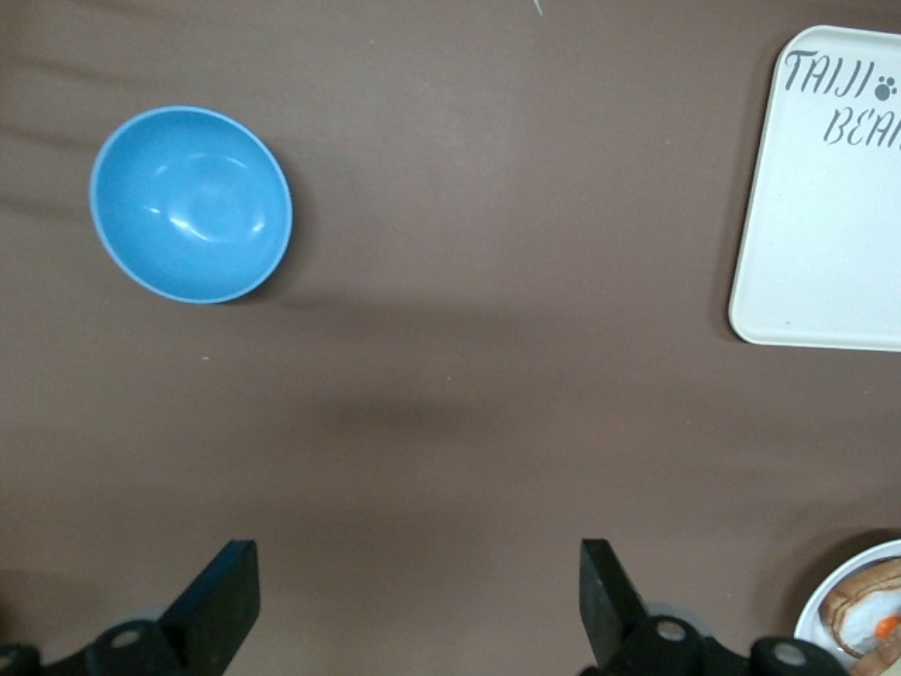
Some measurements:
How should I move, left or right, to get my gripper in line with the blue bowl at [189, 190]? The answer is left.
How far is the blue bowl in front of your fingers, counting only the direction they point (centimeters)? About 26.0 centimeters, forward only.
In the tool frame, what's the up-or-down component of the offset to the blue bowl from the tool axis (centimeters)? A correction of 15.6 centimeters up.
